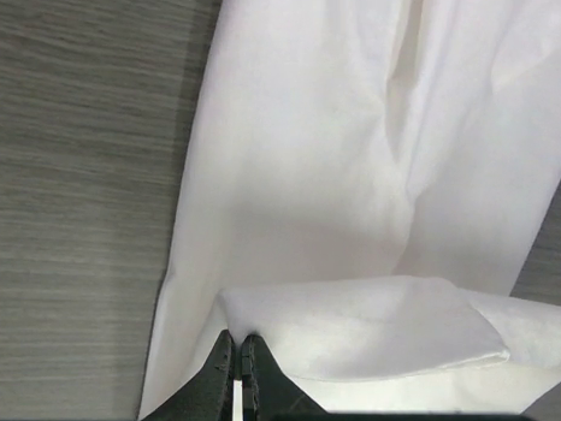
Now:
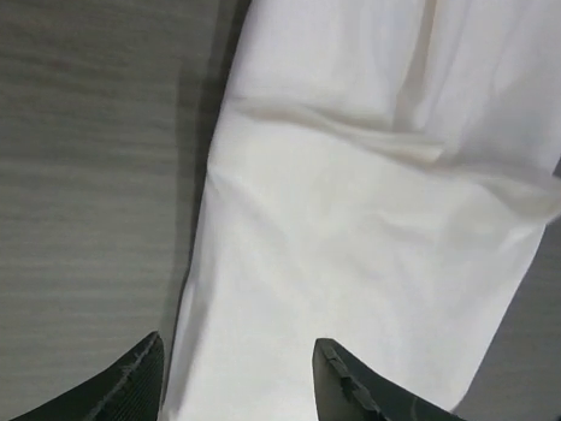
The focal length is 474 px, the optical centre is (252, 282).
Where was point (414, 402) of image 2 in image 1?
on the gripper
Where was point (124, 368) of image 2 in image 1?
on the gripper
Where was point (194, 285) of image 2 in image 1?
[171, 285]
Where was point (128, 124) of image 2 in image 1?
[103, 109]
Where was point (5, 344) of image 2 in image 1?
out of view
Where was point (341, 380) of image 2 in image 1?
on the gripper
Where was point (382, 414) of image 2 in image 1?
on the gripper
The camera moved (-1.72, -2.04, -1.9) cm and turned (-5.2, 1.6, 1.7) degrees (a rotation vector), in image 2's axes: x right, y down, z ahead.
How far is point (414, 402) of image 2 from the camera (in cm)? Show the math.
In image 1: it moves with the camera, so can't triangulate
Depth by eye ~ 8.9 cm
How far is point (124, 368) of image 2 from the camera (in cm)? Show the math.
In image 1: it moves with the camera, so can't triangulate
Depth by eye ~ 10.9 cm
